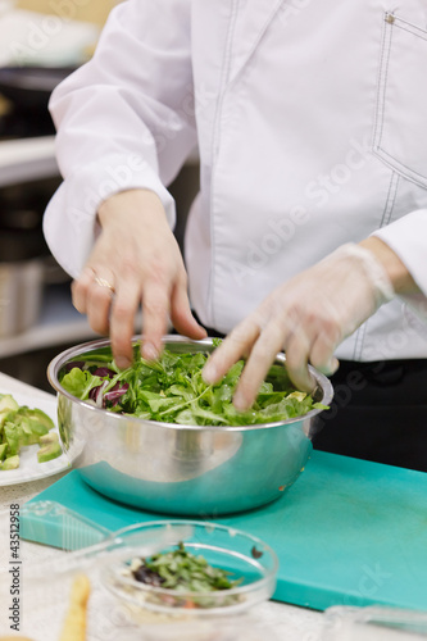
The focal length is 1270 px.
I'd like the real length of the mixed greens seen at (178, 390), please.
It's about 0.265 m long.

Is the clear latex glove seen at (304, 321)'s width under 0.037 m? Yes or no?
No.

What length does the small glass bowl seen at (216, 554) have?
I make the small glass bowl seen at (216, 554) about 0.139 m.

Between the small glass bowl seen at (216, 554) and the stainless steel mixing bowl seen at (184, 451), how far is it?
About 0.118 m, straight-line.

